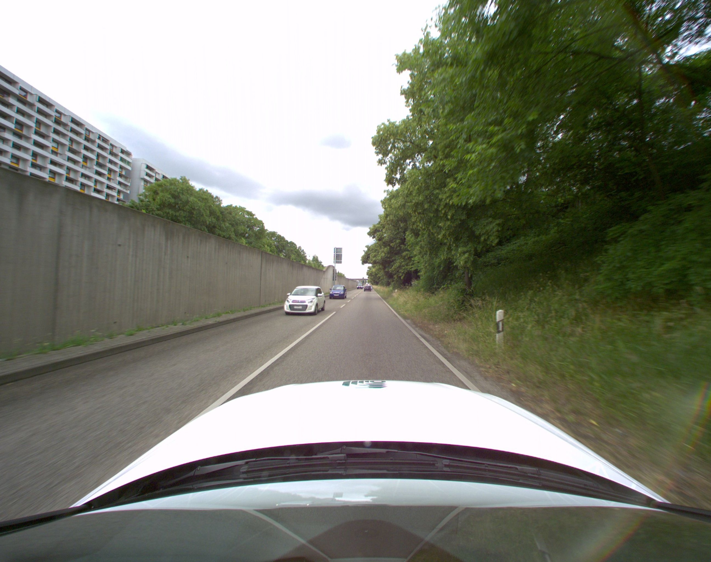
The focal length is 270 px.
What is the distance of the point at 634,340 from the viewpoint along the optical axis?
3.61 m

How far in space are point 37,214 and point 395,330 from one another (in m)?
8.68

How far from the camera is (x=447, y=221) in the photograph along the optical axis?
8609mm

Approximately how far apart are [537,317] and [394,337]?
3721 millimetres

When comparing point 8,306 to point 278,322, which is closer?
point 8,306

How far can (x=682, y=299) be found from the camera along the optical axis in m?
4.25

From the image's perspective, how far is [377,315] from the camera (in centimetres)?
1363

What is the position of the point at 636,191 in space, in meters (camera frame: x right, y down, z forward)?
(10.52, -3.31, 10.13)

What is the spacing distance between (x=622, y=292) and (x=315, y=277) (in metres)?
28.0

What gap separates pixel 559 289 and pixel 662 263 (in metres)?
3.60

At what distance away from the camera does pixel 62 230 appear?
5.55m

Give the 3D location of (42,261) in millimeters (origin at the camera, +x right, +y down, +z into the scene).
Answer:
(-6217, -354, 5201)

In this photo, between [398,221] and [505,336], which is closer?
[505,336]

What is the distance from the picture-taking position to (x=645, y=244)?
480 cm

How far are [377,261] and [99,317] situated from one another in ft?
79.3

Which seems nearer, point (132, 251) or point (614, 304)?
point (614, 304)

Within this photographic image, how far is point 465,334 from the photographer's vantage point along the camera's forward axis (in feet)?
21.8

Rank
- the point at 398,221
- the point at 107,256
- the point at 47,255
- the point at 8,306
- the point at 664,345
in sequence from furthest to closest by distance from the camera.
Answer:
the point at 398,221 > the point at 107,256 > the point at 47,255 > the point at 8,306 > the point at 664,345

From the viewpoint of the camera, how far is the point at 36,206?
511 cm

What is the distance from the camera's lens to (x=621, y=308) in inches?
213

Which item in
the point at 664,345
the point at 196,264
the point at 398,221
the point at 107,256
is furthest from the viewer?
the point at 398,221

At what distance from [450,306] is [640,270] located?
6.50 m

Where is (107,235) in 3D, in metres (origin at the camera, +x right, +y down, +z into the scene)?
(-6.17, -1.05, 6.50)
